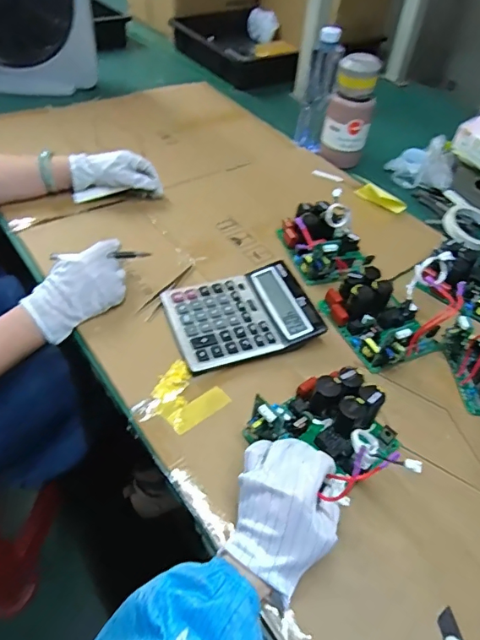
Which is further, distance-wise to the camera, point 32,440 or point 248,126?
point 248,126

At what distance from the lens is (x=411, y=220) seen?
0.864 metres

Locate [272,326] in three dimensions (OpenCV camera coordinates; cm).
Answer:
(4.3, 0.8, 63.5)

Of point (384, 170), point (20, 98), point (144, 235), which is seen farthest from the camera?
point (20, 98)

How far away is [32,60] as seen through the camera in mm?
1129

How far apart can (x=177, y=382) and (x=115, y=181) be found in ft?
1.356

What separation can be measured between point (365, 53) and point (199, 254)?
1.742 ft

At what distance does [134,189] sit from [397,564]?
680 millimetres

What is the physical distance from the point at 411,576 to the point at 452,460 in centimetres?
14.4

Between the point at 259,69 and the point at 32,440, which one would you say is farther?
the point at 259,69

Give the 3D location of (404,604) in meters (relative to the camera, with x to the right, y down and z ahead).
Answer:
(0.153, 0.265, 0.448)

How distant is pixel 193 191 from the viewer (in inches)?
34.76

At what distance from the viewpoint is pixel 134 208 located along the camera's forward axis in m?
0.836

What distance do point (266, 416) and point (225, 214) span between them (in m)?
0.448

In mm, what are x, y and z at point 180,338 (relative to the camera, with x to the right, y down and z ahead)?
(-76, 23, 615)

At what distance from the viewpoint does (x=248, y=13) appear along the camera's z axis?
153.6cm

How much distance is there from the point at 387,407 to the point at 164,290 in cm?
33.9

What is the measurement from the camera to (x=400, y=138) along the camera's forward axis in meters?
1.134

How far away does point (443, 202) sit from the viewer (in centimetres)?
93.6

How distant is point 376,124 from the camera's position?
116.0 centimetres

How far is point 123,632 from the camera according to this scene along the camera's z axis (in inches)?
15.78

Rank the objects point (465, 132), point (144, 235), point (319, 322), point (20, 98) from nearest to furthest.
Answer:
point (319, 322) → point (144, 235) → point (465, 132) → point (20, 98)

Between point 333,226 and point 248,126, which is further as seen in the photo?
point 248,126
